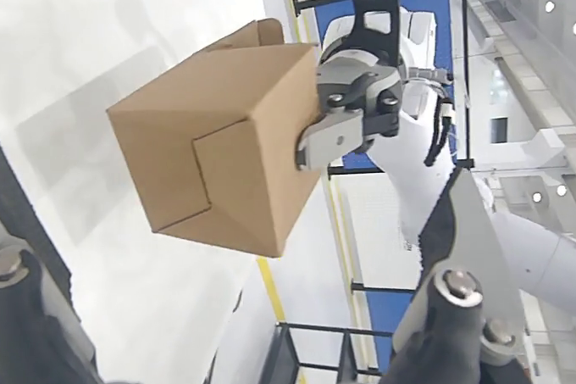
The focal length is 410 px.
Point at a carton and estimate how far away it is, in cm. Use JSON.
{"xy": [216, 146], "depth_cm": 18.0}
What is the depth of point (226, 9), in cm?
52.2
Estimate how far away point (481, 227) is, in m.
0.10
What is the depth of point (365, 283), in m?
3.96
